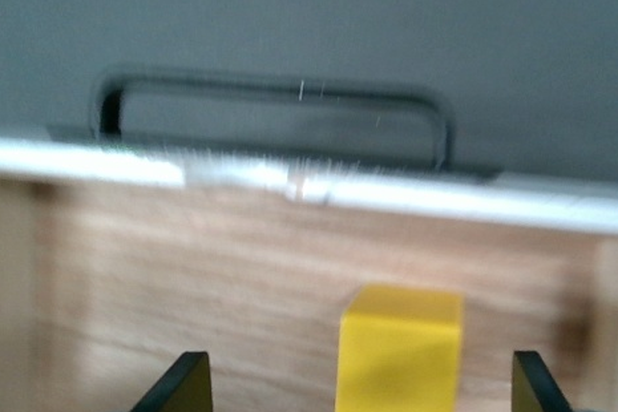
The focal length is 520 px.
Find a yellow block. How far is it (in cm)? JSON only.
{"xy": [399, 362], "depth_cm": 19.4}
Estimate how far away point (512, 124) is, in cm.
34.8
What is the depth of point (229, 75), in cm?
36.7
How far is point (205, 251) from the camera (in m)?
0.263
